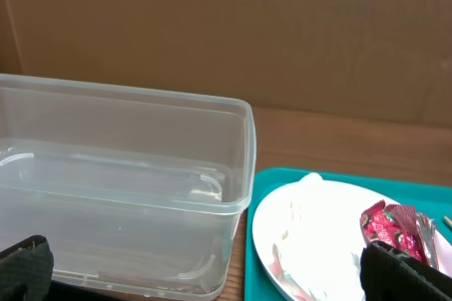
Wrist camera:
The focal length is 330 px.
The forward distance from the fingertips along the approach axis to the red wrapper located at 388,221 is 17.2 centimetres.
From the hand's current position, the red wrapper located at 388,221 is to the right.
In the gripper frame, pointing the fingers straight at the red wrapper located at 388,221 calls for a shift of 17.3 centimetres right and 13.4 centimetres down.
